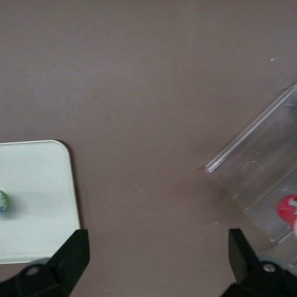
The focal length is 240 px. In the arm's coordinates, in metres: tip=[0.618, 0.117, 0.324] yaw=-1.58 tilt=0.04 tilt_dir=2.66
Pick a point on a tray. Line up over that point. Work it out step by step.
Tray: pixel (36, 179)
Going straight down, the gripper lands at: (173, 149)
Error right in the image ≈ -0.286 m
Error up in the image ≈ -0.059 m
Image right, in the arm's axes = (cos(yaw), sin(yaw)) = (cos(-1.58), sin(-1.58)) = (-0.009, -1.000)
Image up, in the arm's axes = (-sin(yaw), cos(yaw)) = (1.000, -0.009)
Move = error right × image right + error up × image up = -0.286 × (-0.009, -1.000) + (-0.059) × (1.000, -0.009) = (-0.056, 0.287) m
Target = tip + move = (0.618, 0.117) + (-0.056, 0.287) = (0.562, 0.404) m
Distance to move = √((-0.056)² + 0.287²) = 0.292 m
Lined up before moving (within 0.02 m)? 0.292 ≥ 0.02, so no
